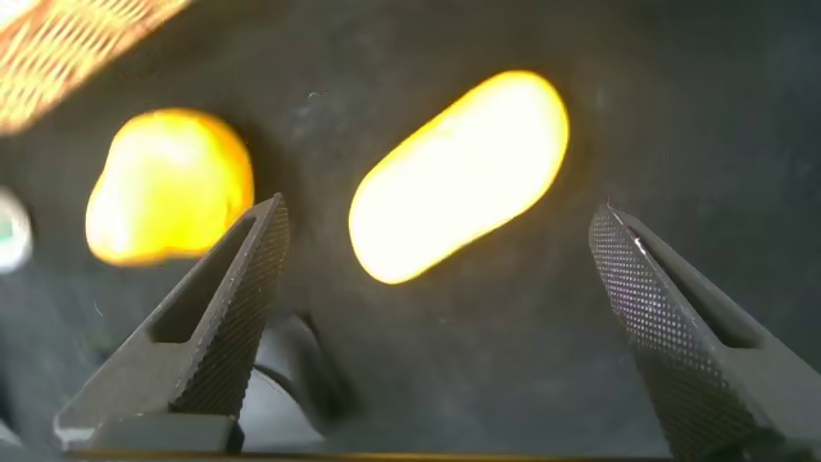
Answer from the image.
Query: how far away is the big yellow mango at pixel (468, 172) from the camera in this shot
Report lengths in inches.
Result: about 6.9 in
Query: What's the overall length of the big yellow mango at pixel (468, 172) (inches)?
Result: about 4.6 in
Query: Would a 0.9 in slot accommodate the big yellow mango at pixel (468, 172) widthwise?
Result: no
